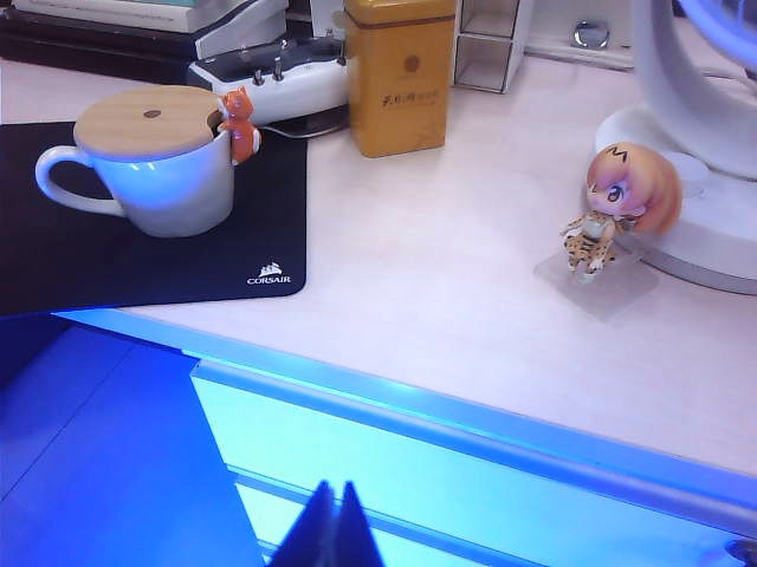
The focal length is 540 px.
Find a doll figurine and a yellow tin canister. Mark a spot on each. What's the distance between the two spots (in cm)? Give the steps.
Doll figurine: pixel (634, 194), depth ≈ 31.4 cm
Yellow tin canister: pixel (398, 40), depth ≈ 43.6 cm
Difference in the image plane ≈ 19.7 cm
Depth difference = 43.6 - 31.4 = 12.2 cm
Distance = √(difference in the image plane² + depth difference²) = √(19.7² + 12.2²) = 23.2 cm
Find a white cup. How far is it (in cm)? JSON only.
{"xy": [180, 195], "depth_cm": 37.4}
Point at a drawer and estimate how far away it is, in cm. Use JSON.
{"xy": [481, 502], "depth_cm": 37.5}
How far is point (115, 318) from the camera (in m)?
0.361
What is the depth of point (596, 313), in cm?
35.4
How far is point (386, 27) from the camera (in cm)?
42.7
